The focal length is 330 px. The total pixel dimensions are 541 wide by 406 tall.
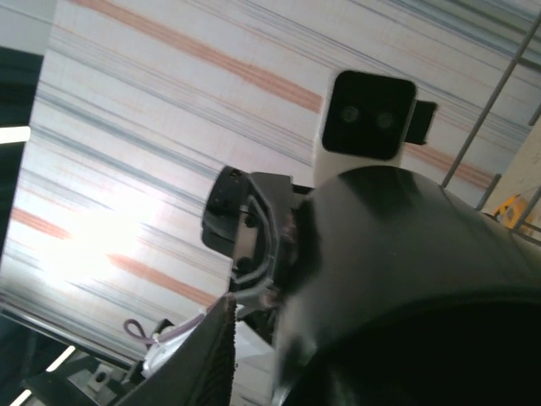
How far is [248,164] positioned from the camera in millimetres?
720

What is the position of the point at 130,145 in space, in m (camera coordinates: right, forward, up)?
(-0.305, 0.733, 0.123)

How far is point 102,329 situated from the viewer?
86.5 centimetres

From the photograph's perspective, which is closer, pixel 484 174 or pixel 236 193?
pixel 236 193

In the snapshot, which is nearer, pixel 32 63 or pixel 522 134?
pixel 522 134

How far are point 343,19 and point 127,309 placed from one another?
82.6cm

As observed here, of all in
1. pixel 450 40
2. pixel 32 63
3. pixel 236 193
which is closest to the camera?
pixel 236 193

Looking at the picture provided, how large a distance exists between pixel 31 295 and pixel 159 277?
14.00 inches

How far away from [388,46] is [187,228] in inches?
22.40

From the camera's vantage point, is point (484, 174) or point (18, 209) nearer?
point (484, 174)

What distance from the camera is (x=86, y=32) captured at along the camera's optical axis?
0.679 metres

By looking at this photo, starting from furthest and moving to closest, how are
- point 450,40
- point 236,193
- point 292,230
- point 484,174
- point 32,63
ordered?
point 32,63, point 484,174, point 450,40, point 236,193, point 292,230

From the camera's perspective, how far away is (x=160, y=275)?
2.663 feet

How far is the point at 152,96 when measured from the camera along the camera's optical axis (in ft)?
2.299

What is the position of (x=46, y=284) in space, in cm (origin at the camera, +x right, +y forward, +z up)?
(-56.8, 84.5, -21.4)

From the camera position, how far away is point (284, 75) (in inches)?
26.19

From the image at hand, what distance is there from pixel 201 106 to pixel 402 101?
593 mm

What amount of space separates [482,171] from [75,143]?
870mm

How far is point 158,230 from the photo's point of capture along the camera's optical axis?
781 mm

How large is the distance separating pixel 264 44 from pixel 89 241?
60.8 centimetres

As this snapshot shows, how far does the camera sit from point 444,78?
24.89 inches

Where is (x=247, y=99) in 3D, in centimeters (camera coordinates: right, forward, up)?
(-4.4, 68.5, 20.9)

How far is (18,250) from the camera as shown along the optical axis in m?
0.827
